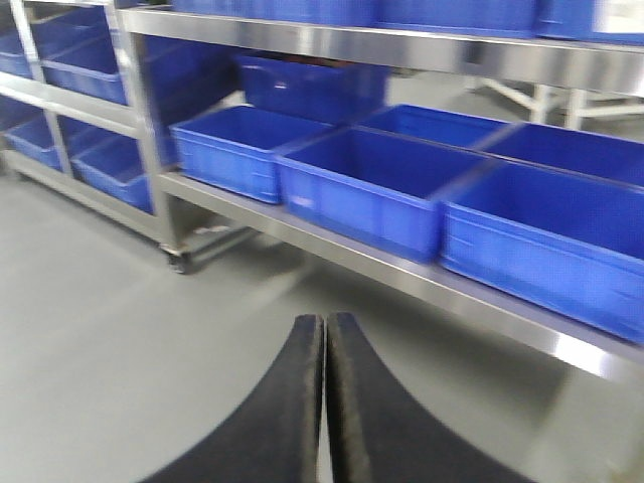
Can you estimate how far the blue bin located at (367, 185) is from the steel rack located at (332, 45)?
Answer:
1.0 feet
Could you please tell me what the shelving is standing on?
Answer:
A plain, greyish floor.
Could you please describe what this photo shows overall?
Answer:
The photo shows metal shelving holding many blue bins, standing on a plain, greyish floor. A thin, dark, rod-like object rises from the bottom edge near the middle. Parts of the scene look blurry.
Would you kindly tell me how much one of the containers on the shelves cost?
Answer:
I'm sorry, but I can't tell the cost of a container from this photo.
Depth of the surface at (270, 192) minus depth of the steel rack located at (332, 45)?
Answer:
1.3 feet
